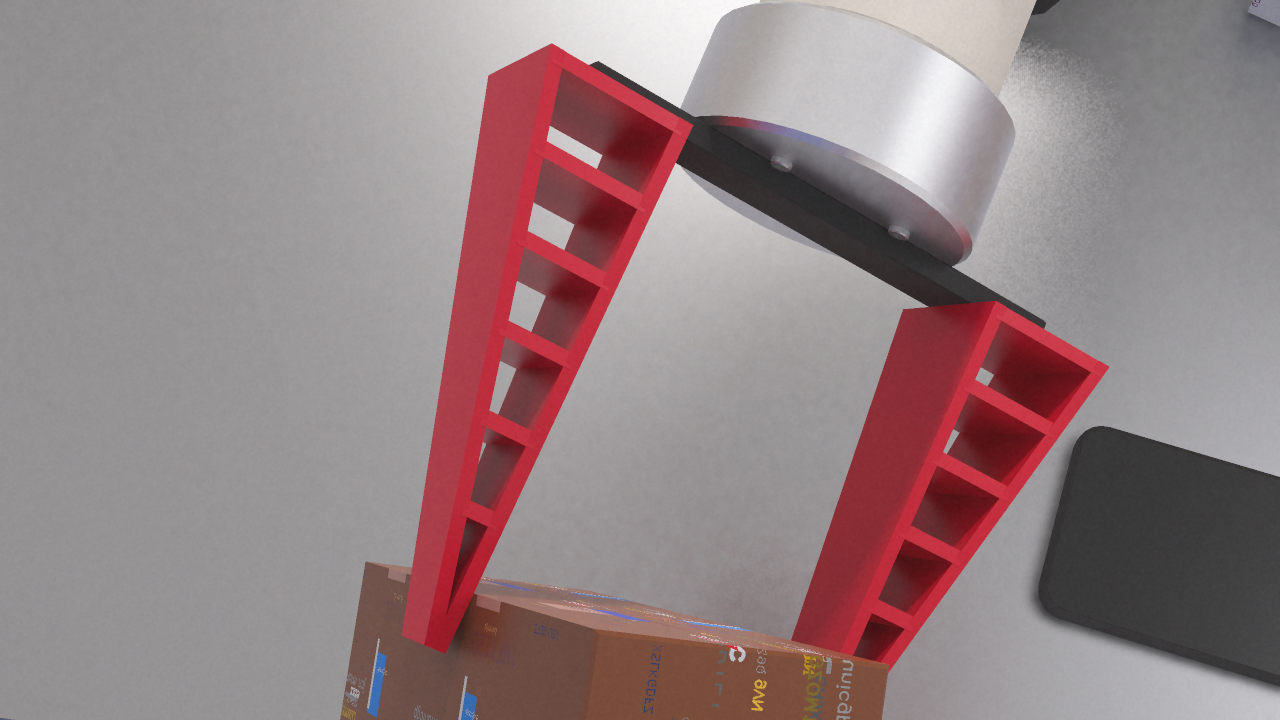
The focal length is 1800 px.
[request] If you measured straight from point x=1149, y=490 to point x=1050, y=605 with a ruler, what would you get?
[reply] 5.5 centimeters
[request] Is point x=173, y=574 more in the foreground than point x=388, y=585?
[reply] no
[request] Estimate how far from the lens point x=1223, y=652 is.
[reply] 61.2 centimeters
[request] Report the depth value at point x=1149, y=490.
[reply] 63.0 centimeters
